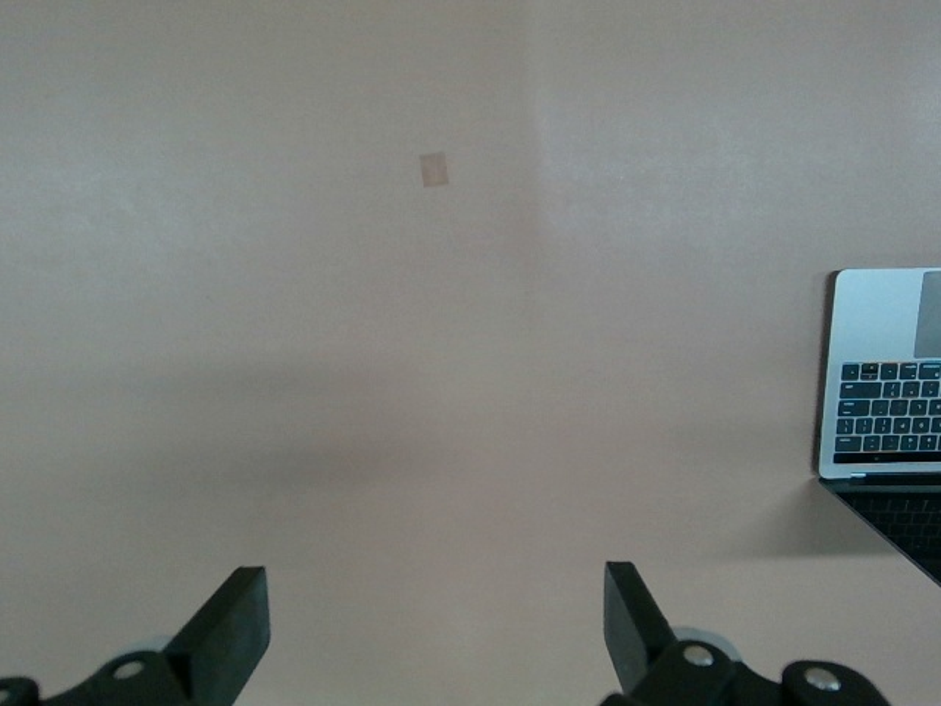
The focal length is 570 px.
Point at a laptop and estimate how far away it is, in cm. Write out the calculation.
Location: (879, 405)
Edge pixels: (879, 269), (879, 531)
Apparent size = 531 - 269 = 262 px
Physical size: about 23.8 cm
Distance = focal length * physical size / apparent size = 570 * 23.8 / 262 = 51.8 cm
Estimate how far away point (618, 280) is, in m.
0.534
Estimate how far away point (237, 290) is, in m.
0.534
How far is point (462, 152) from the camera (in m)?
0.512
